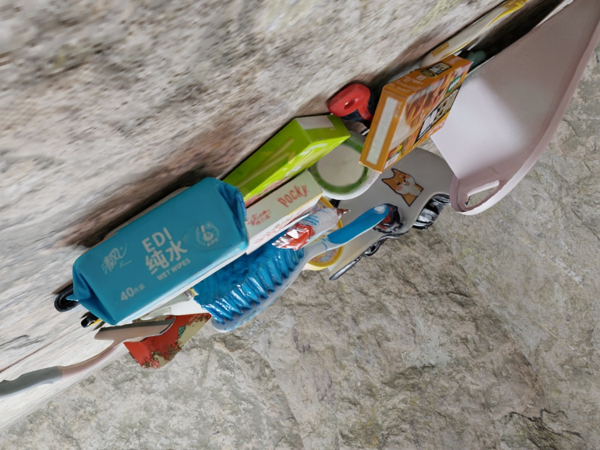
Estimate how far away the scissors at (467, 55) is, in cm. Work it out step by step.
Edges: (359, 122), (480, 49)
Real size across the view ≈ 16.7 cm
Apparent size = √((480 - 359)² + (122 - 49)²) = 141 px
Focal length ≈ 570 px
Depth = focal length · real size / apparent size = 570 · 16.7 / 141 = 67.5 cm
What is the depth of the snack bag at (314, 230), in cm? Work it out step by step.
Edges: (280, 248), (339, 208)
Real size across the view ≈ 7.6 cm
Apparent size = √((339 - 280)² + (248 - 208)²) = 71 px
Depth = focal length · real size / apparent size = 570 · 7.6 / 71 = 61.0 cm
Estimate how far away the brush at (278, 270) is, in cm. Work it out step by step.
Edges: (211, 320), (390, 204)
Real size across the view ≈ 26.9 cm
Apparent size = √((390 - 211)² + (320 - 204)²) = 213 px
Depth = focal length · real size / apparent size = 570 · 26.9 / 213 = 72.0 cm
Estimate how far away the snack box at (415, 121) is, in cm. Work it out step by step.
Edges: (433, 64), (382, 172)
Real size across the view ≈ 11.2 cm
Apparent size = √((433 - 382)² + (172 - 64)²) = 119 px
Depth = focal length · real size / apparent size = 570 · 11.2 / 119 = 53.6 cm
